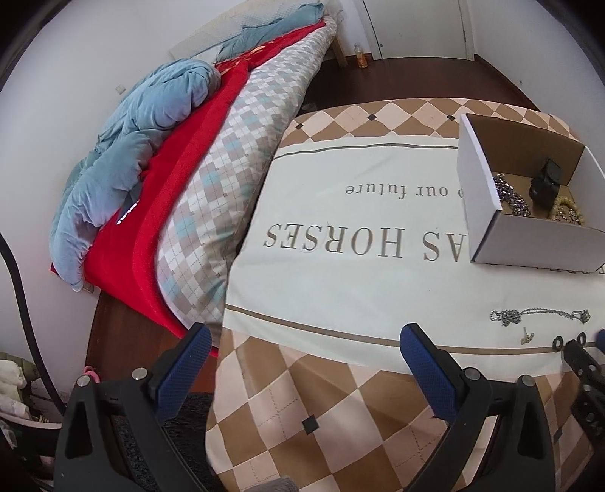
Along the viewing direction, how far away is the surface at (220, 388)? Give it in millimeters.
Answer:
190
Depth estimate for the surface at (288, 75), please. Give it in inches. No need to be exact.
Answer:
21
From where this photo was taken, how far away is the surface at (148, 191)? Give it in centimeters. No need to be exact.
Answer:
34
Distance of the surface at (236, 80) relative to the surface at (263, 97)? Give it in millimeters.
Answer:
155
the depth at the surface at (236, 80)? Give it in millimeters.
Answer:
496
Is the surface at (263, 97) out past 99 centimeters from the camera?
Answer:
No.
